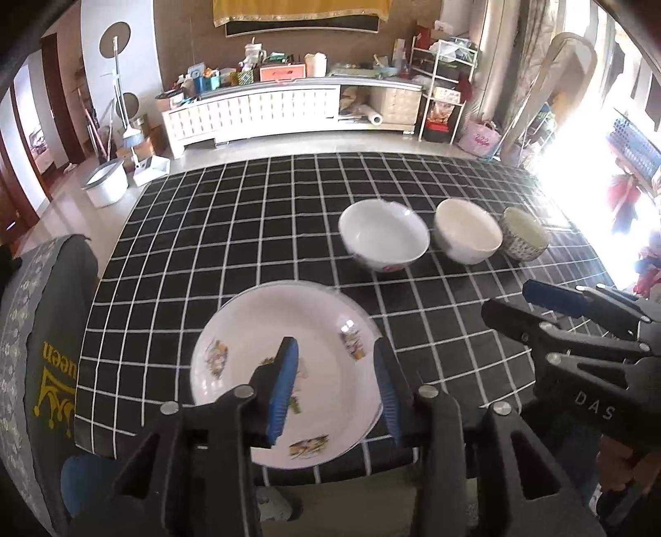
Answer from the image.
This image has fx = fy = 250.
From where the picture was taken, the spot at (x=225, y=291) is about 30.8 cm away.
Seen from the camera, the spot at (x=512, y=260) lies at a depth of 37.3 cm.
Straight-line distance, the spot at (x=512, y=260) to the spot at (x=334, y=253): 32.2 cm.
The distance separating the spot at (x=319, y=290) and the spot at (x=225, y=291) is roughly 13.5 cm.
The vector from the spot at (x=536, y=200) to the spot at (x=235, y=402) has a length of 78.4 cm.
Looking through the camera, the spot at (x=525, y=382) is about 24.5 cm away.
The range from the camera to the spot at (x=319, y=290) is 26.0 cm.
The spot at (x=536, y=200) is at a depth of 51.5 cm.
